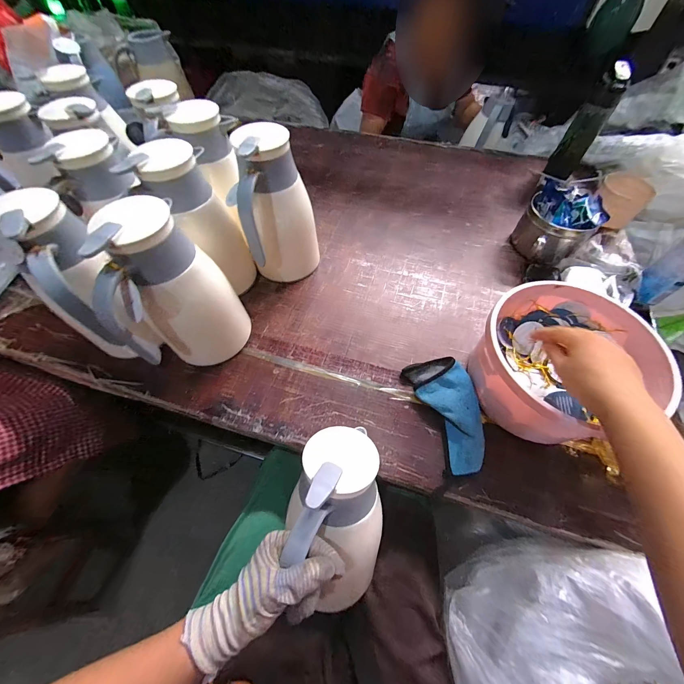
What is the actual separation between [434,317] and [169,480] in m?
1.000

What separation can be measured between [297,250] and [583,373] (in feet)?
1.562

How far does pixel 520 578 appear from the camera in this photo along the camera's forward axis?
1.320 ft

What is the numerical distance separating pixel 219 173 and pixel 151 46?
2.004 ft

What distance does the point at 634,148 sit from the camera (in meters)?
0.737

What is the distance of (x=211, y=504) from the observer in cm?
99.0

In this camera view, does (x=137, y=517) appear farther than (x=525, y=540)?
Yes

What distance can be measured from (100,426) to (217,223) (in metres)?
0.577

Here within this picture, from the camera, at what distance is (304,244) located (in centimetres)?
57.7

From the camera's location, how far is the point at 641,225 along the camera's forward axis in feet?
2.527

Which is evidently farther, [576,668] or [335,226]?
[335,226]

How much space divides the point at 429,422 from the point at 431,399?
0.038m

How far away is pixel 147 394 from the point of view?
486mm

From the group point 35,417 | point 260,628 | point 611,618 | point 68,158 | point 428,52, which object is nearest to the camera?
point 260,628

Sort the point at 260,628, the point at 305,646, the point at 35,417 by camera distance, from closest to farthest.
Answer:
the point at 260,628 < the point at 305,646 < the point at 35,417

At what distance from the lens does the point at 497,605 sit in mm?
394

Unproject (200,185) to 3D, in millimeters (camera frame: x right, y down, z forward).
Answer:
(-219, -242, 457)

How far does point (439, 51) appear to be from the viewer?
1.484 m

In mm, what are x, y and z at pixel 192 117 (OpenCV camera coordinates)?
(-249, -374, 493)

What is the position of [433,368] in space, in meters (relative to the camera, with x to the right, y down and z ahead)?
(0.151, 0.045, 0.490)

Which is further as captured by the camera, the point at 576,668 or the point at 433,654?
the point at 433,654

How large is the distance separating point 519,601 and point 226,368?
20.90 inches

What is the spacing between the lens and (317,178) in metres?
0.844
